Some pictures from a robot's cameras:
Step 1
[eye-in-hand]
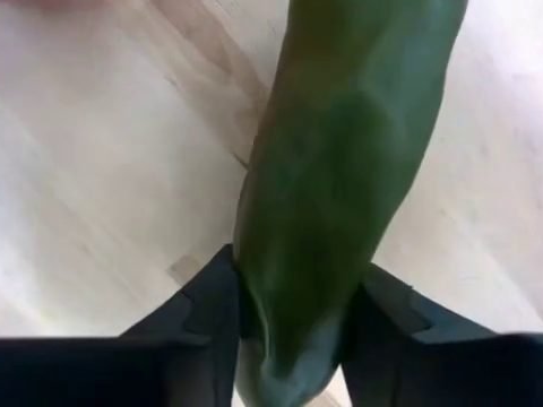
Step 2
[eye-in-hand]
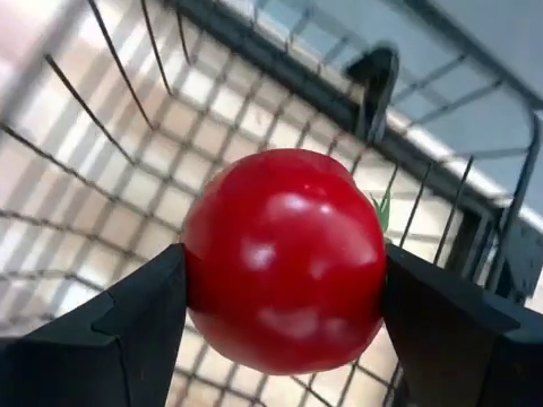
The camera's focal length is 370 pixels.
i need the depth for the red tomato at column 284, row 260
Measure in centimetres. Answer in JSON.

{"answer_cm": 9.0}

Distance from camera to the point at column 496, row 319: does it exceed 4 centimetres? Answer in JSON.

{"answer": true}

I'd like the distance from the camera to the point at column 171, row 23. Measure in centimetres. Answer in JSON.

{"answer_cm": 26.6}

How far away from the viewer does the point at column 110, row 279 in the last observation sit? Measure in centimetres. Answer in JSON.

{"answer_cm": 23.9}

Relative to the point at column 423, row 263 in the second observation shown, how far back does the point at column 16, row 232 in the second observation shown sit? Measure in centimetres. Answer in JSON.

{"answer_cm": 13.3}

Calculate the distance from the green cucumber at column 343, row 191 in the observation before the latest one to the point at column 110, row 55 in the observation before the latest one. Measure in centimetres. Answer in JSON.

{"answer_cm": 8.7}

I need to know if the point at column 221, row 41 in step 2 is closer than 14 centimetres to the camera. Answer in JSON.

{"answer": false}

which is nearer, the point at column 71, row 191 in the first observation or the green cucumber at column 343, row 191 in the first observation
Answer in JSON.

{"answer": "green cucumber at column 343, row 191 in the first observation"}

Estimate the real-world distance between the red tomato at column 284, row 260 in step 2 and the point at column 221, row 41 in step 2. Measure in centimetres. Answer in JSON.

{"answer_cm": 23.0}

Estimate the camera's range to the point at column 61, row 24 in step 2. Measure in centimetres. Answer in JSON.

{"answer_cm": 24.1}

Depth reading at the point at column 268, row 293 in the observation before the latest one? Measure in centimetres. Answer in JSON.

{"answer_cm": 8.1}

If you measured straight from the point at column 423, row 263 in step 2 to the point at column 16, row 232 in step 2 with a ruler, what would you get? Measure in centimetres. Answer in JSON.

{"answer_cm": 23.8}

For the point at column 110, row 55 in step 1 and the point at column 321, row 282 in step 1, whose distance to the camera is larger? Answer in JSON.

{"answer": "point at column 110, row 55 in step 1"}

